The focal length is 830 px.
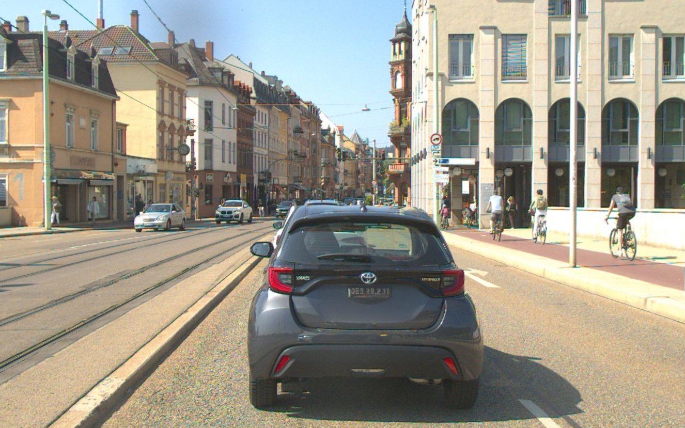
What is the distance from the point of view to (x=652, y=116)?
44632 millimetres

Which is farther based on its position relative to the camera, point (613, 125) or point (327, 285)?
point (613, 125)

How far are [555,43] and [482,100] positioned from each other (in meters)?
4.97

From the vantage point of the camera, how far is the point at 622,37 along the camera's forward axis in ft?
147

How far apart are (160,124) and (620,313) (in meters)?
58.5

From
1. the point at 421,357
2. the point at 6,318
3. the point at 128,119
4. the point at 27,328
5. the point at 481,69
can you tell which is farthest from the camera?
the point at 128,119

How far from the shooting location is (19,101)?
154ft

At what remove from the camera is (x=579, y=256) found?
21281 mm

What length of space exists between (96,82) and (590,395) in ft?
170

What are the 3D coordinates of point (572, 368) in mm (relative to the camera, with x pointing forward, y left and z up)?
(7992, -2197, -1406)

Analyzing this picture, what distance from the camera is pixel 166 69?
2693 inches

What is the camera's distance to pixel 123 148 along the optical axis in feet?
197

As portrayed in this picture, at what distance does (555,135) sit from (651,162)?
526 centimetres

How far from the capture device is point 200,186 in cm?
7269

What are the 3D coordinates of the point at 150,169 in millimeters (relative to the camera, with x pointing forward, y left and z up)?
(62529, 14446, 3214)

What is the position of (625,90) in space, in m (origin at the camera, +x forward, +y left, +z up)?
(44.72, -15.20, 6.32)

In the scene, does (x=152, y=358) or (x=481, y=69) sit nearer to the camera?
(x=152, y=358)

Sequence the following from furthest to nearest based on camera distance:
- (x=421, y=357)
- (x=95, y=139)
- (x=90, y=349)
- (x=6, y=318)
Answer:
(x=95, y=139)
(x=6, y=318)
(x=90, y=349)
(x=421, y=357)

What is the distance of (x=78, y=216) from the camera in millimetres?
51714

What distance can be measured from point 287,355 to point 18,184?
44951 millimetres

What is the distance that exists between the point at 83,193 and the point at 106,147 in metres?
4.49

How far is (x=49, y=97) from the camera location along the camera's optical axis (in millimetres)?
47530

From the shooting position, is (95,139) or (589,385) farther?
(95,139)
